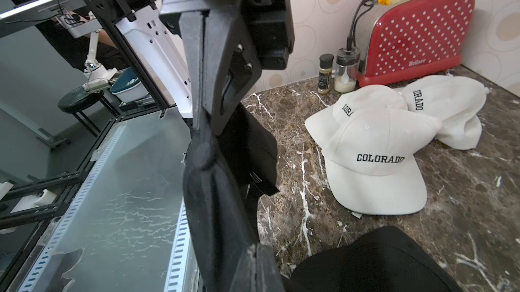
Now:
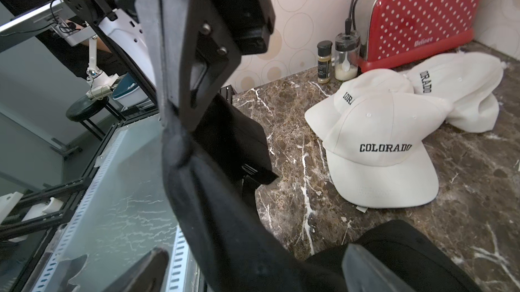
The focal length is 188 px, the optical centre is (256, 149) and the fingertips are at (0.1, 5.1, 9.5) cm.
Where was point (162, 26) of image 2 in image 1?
[203, 43]
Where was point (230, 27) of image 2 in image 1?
[256, 46]
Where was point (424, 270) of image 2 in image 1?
[413, 270]
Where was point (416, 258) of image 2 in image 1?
[407, 260]
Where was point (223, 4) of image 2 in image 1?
[254, 28]
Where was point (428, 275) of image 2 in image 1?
[417, 275]
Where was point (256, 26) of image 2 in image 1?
[279, 47]
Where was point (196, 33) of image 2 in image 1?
[232, 52]
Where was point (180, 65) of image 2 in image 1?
[217, 78]
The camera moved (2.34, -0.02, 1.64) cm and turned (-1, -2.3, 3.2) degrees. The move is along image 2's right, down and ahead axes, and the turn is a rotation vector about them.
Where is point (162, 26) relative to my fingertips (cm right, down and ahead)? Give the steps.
Same point in image 1: (203, 43)
Lens distortion: small
Without the rotation = (203, 43) rotated by (1, 2.3, -3.2) degrees = (205, 43)
Shift in x = 205 - 162 = 43 px
Pixels from centre = 205 - 256 = -51 px
Depth = (focal length × move right - pixels from centre × move ahead) / shift = (188 × 2.34 - (-51) × 1.64) / 43 = (439.92 - (-83.64)) / 43 = 523.56 / 43 = 12.2 cm
Right of the camera ≈ -6.1 cm
Down from the camera ≈ -7.5 cm
Offset = (right, down, depth) - fingertips = (-6.1, -7.5, 12.2) - (0.1, 5.1, 9.5) = (-6.2, -12.6, 2.7) cm
Is that point where the fingertips would close? no
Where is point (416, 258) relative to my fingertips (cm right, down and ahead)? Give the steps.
Same point in image 1: (407, 260)
Lens distortion: small
Without the rotation = (407, 260) rotated by (1, 2.3, -3.2) degrees = (424, 250)
Shift in x = 424 - 416 = 8 px, too small to triangulate
Depth ≈ 21.3 cm
Right of the camera ≈ 18.2 cm
Down from the camera ≈ 11.6 cm
Offset = (right, down, depth) - fingertips = (18.2, 11.6, 21.3) - (0.1, 5.1, 9.5) = (18.1, 6.5, 11.8) cm
Is that point where the fingertips would close? no
